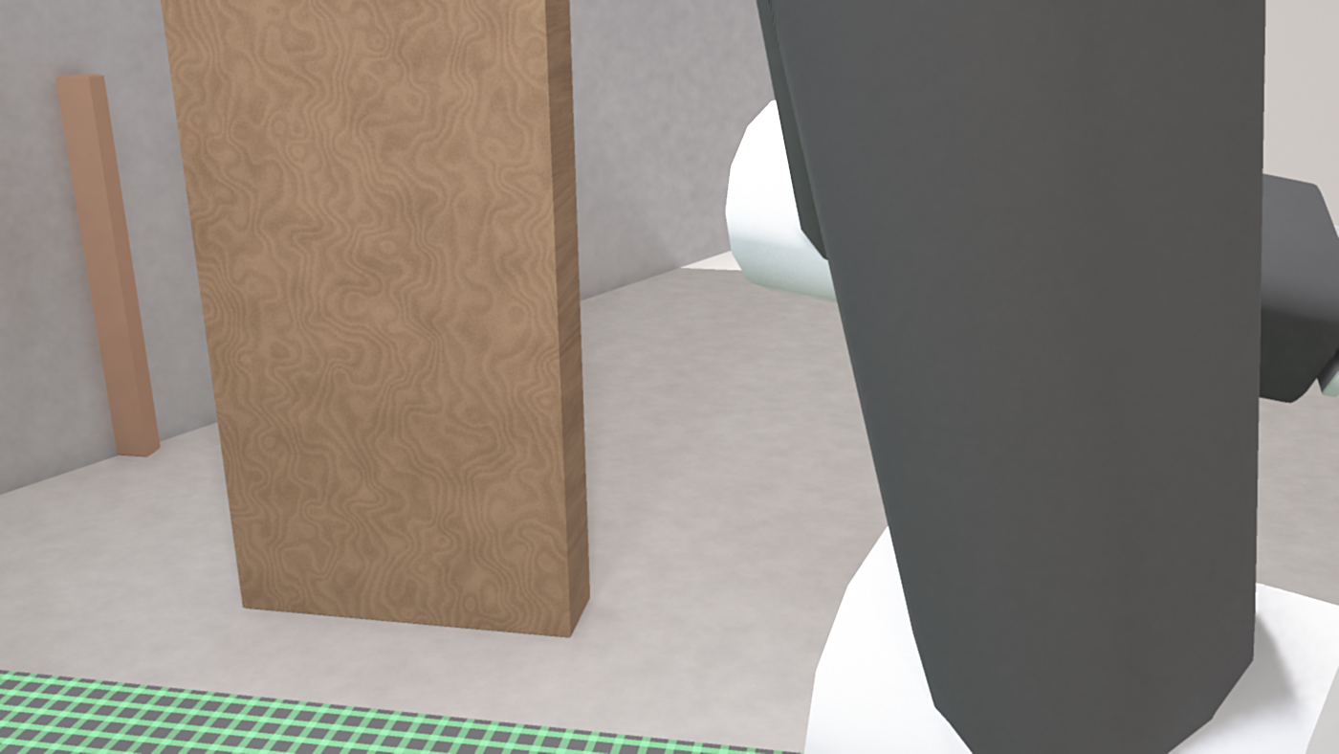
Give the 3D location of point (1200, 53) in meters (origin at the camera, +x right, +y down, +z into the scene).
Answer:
(0.059, -0.036, 0.146)

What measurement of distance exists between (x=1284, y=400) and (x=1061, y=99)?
16.28 inches

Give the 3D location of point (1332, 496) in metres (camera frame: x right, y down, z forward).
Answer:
(1.344, 0.241, 2.652)

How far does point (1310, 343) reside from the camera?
483 mm

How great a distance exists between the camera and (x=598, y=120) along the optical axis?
3.931m

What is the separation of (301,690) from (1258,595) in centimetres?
196.1

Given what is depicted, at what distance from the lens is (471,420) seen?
2.060 m

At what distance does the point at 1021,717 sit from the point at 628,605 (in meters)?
2.077

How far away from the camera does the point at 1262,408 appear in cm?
311.9

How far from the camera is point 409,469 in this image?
211.0cm

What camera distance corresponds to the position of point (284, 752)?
21.29 inches

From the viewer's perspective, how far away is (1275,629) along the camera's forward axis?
22.9 centimetres

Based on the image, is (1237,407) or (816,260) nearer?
(1237,407)

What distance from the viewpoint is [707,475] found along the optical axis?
2.783m

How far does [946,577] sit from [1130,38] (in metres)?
0.094

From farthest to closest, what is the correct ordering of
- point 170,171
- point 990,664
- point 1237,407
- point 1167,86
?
point 170,171 → point 990,664 → point 1237,407 → point 1167,86

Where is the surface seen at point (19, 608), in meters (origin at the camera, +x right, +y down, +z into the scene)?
(-1.130, 0.402, 2.277)

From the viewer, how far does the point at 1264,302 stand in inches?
18.68

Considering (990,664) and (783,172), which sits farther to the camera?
(783,172)

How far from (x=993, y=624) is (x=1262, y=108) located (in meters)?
0.088

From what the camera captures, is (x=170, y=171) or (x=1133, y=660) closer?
(x=1133, y=660)

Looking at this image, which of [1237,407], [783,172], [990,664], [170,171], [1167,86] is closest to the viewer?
[1167,86]

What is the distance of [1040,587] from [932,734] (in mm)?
60
